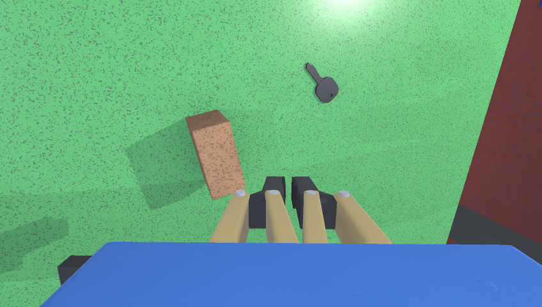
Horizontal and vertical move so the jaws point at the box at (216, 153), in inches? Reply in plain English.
Shift it 2.2 in to the left and 0.0 in up.
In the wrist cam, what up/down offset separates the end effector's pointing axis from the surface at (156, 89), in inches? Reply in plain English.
Should be 2.1 in up.
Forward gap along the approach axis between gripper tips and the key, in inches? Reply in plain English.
About 7.0 in along the axis.
